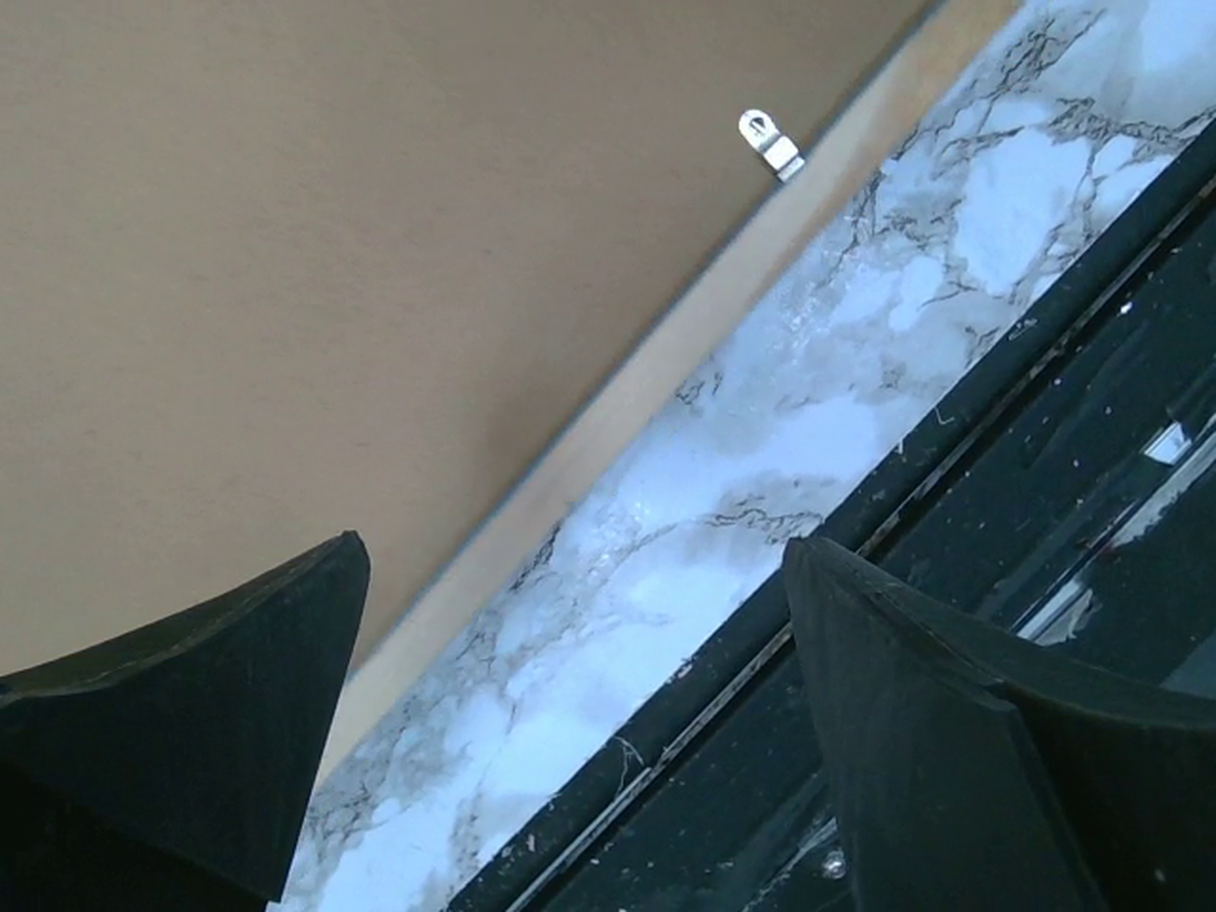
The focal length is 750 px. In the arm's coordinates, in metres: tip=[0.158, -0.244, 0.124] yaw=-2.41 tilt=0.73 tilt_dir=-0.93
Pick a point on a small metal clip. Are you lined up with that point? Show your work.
Small metal clip: at (757, 128)
Spot straight below the gripper: (570, 473)
Gap right in the picture ≈ 0.062 m
Gap up in the picture ≈ 0.112 m
Picture right, in the arm's axes = (cos(yaw), sin(yaw)) = (cos(-2.41), sin(-2.41)) = (-0.744, -0.668)
Picture up, in the arm's axes = (-sin(yaw), cos(yaw)) = (0.668, -0.744)
Move = gap right · picture right + gap up · picture up = 0.062 · (-0.744, -0.668) + 0.112 · (0.668, -0.744) = (0.029, -0.125) m
New position = tip + move = (0.158, -0.244) + (0.029, -0.125) = (0.187, -0.369) m
Length of the move = √(0.029² + (-0.125)²) = 0.128 m
Lined up (within 0.02 m)? 0.128 ≥ 0.02, so no
